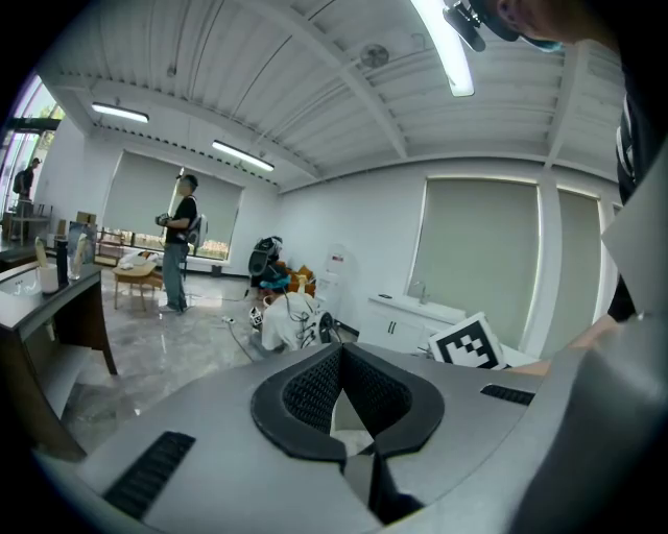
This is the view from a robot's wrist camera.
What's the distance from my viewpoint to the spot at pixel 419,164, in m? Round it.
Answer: 2.0
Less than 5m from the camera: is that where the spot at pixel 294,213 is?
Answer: yes
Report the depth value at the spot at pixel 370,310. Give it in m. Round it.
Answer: 1.6
